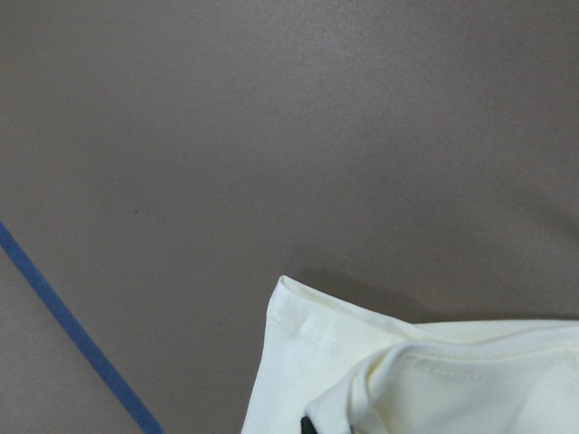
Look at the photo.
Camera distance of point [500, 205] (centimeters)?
17.6 cm

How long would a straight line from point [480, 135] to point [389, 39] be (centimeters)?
6.1 cm

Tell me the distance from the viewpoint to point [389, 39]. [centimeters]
19.5 cm

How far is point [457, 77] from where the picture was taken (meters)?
0.185 m

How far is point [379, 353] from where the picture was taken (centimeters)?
17.1 cm

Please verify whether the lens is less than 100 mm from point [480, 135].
no

